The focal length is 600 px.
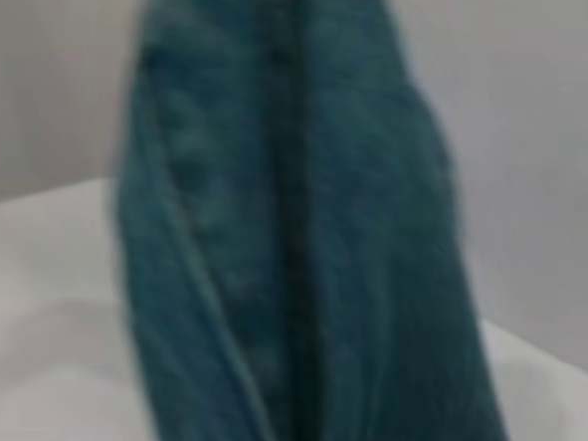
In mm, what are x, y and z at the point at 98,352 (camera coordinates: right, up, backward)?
(-129, -87, -404)

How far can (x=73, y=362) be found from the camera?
39.7cm

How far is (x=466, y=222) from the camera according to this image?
1.243ft

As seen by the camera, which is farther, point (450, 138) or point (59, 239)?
point (59, 239)

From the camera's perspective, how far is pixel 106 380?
378 mm

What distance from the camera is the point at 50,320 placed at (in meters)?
0.441

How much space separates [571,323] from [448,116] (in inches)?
5.47

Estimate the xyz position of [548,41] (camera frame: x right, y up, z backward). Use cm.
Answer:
(12.4, 8.8, -29.4)

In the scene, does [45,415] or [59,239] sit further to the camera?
[59,239]

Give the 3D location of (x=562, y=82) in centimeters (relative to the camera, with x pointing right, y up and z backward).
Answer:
(13.2, 6.8, -29.5)

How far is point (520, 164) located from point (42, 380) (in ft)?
1.039

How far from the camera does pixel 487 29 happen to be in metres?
0.319

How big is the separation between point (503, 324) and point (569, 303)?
55 mm

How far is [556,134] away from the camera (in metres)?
0.307

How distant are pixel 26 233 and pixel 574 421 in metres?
0.472

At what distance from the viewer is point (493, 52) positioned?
0.320 m

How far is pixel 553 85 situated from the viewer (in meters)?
0.299

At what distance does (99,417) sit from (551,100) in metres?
0.300

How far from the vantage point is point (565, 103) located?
29.7 cm

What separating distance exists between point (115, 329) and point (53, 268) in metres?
0.113
